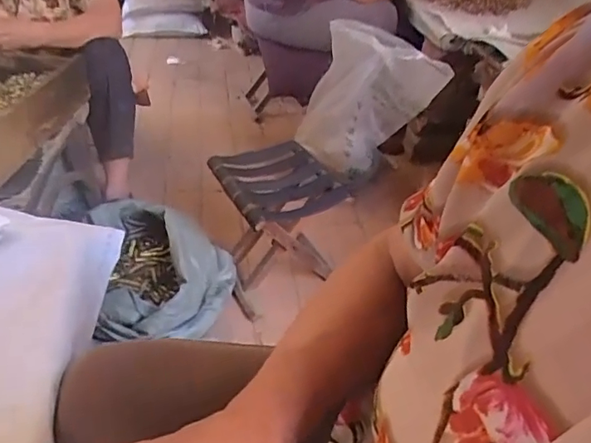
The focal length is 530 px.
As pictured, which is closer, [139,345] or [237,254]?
[139,345]

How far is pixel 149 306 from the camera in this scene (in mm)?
1149

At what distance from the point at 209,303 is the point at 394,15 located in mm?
1250

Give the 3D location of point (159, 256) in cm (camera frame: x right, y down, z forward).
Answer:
(-32.0, 8.3, 125.0)

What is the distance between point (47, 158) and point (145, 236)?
39.1cm

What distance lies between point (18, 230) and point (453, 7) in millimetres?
1653

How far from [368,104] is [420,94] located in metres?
0.142

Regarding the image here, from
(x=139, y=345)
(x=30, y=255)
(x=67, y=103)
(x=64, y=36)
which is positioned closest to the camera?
(x=139, y=345)

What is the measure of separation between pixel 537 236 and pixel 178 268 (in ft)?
3.382

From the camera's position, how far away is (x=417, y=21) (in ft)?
6.480

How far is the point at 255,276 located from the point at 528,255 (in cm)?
110.1

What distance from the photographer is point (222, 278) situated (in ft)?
4.235

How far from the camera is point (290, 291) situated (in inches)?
53.27

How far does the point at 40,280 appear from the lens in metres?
0.526

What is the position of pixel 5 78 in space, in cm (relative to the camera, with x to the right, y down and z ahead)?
(-66.2, -32.7, 121.2)

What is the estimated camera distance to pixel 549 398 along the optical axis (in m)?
0.197

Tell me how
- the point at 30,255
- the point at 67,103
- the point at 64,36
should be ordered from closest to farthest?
1. the point at 30,255
2. the point at 67,103
3. the point at 64,36

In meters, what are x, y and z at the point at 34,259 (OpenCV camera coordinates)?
(-0.271, 0.039, 0.551)

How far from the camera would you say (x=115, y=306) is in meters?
1.126

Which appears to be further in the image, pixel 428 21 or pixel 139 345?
pixel 428 21

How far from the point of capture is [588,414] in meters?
0.182

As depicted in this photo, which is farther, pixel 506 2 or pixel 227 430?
pixel 506 2

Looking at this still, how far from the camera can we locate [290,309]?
133.4 centimetres
